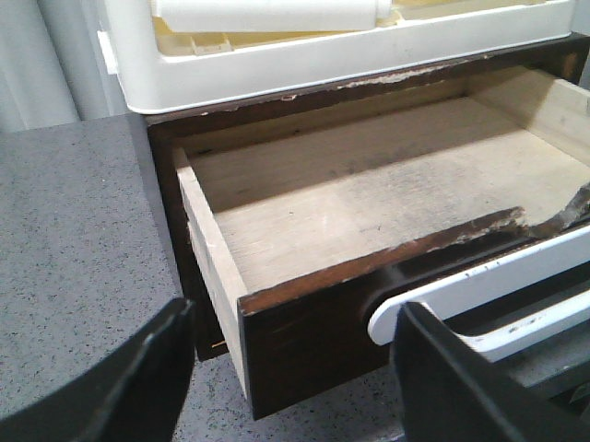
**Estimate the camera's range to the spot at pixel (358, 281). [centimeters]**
18.1

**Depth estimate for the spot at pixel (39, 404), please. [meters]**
0.067

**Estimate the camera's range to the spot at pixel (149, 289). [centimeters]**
42.7

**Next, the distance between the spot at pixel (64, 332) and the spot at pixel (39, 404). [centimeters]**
36.9

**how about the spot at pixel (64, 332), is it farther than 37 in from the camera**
nope

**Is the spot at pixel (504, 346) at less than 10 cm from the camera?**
nope

